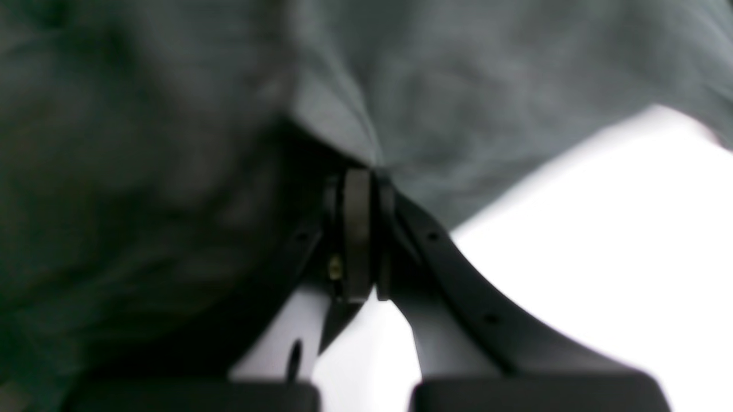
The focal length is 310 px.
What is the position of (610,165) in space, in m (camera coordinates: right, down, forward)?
(0.141, -0.023, 0.181)

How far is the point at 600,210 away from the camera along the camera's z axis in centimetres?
18.4

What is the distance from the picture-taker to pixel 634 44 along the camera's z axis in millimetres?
172

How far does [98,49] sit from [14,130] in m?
0.047

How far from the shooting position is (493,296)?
6.3 centimetres

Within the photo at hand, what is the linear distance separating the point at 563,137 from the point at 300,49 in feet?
0.476

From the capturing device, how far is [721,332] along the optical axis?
0.692 feet

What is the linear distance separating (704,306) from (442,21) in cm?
25.2

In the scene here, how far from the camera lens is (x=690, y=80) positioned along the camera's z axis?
17.7cm

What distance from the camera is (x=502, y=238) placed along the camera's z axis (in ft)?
0.583

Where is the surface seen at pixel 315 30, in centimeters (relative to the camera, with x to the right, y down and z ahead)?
(-2.2, -7.5, 13.4)

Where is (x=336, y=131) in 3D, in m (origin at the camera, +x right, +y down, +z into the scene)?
(-0.013, -0.032, 0.135)

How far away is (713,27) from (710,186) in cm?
9.3

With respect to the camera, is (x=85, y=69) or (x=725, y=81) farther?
(x=725, y=81)

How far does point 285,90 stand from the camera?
5.32 inches

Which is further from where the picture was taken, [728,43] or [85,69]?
[728,43]

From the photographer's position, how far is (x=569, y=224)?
183 millimetres

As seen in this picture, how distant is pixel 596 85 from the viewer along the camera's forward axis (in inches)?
6.77

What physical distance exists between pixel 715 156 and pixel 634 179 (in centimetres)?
5.9

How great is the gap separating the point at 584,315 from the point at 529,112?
131 mm
